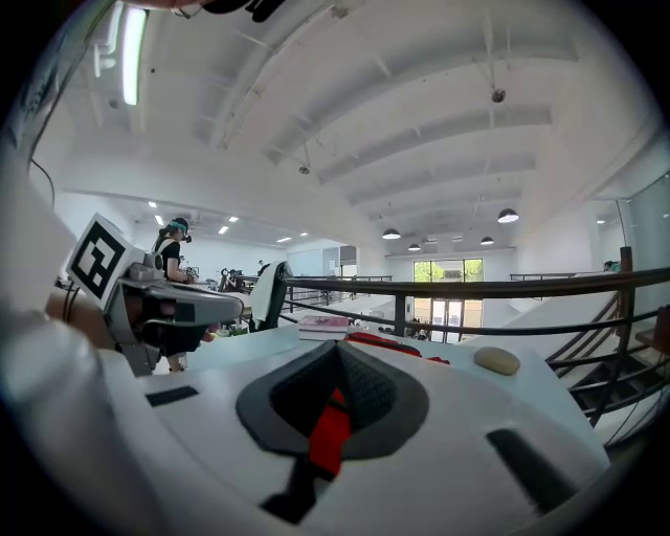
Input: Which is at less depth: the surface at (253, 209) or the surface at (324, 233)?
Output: Of the surface at (324, 233) and the surface at (253, 209), the one nearer the lens is the surface at (253, 209).
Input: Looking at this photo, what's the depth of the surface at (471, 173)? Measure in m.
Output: The surface at (471, 173) is at a depth of 3.01m.
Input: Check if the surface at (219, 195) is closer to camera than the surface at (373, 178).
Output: Yes
